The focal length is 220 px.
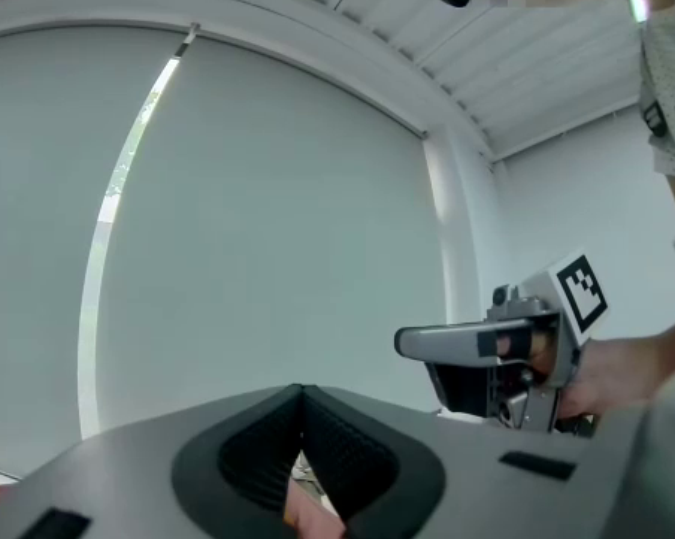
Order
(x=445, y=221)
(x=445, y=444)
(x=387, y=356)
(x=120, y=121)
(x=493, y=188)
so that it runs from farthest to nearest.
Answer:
(x=493, y=188) → (x=445, y=221) → (x=387, y=356) → (x=120, y=121) → (x=445, y=444)

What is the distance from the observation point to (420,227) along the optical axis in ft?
4.687

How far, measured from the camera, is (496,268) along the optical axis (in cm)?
152.3

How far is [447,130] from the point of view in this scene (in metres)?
1.581

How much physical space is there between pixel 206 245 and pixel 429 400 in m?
1.450

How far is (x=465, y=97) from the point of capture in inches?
63.67

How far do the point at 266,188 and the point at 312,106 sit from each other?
63.8 cm

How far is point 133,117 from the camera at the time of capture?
0.555m

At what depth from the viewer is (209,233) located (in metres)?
0.697

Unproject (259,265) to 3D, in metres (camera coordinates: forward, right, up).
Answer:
(0.787, -0.285, 0.018)

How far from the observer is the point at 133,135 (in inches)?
21.90

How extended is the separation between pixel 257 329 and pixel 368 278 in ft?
1.879

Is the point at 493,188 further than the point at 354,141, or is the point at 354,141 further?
the point at 493,188

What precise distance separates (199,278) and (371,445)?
752mm

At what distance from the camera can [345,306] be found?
0.984 m

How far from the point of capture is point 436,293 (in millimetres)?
1423

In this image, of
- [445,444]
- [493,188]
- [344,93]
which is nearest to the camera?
[445,444]

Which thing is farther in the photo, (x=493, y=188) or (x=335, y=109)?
(x=493, y=188)

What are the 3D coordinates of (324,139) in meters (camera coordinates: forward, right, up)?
(1.088, -0.049, 0.677)

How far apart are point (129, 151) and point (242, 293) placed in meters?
0.682

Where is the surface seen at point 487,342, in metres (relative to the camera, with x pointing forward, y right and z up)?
(0.149, 0.110, -0.051)

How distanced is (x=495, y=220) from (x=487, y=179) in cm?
45.7

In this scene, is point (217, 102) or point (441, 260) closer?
point (217, 102)
